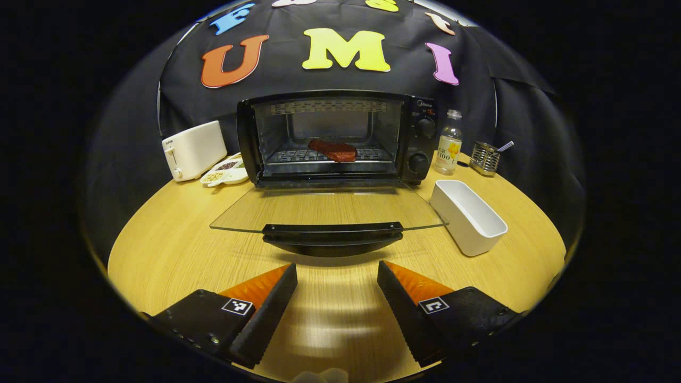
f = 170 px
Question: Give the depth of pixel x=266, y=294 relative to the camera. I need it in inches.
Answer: 3.4 inches.

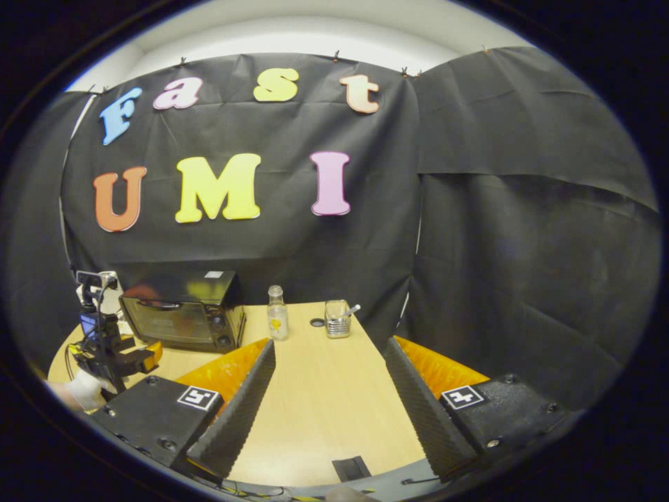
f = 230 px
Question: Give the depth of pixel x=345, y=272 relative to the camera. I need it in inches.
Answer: 38.8 inches.

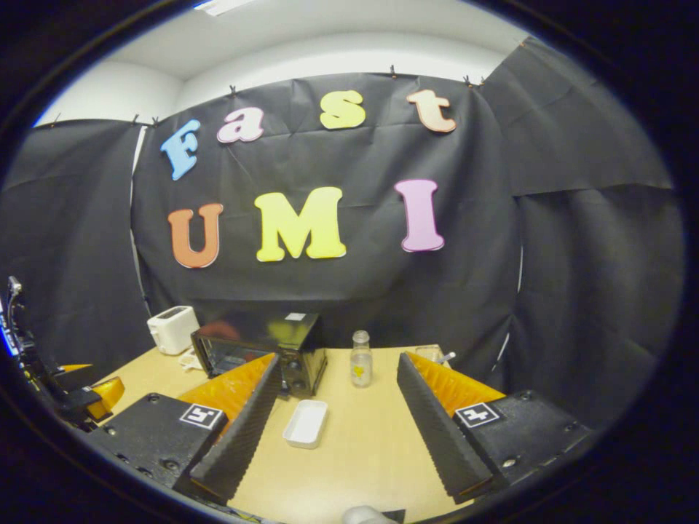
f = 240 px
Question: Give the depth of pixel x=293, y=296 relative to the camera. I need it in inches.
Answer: 34.6 inches.

